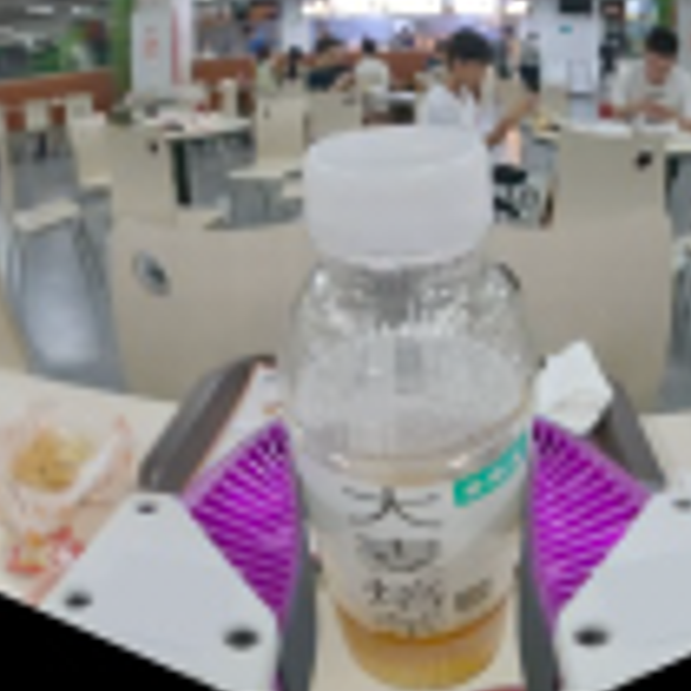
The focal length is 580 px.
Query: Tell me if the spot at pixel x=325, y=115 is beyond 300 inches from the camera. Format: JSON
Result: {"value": false}
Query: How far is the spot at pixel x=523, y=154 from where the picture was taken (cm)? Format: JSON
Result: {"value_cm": 243.5}
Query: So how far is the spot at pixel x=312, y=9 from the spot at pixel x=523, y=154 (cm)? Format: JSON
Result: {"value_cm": 566.8}
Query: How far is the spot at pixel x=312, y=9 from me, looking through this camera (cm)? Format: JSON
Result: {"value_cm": 667.7}
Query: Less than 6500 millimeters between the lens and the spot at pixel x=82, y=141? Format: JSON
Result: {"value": true}
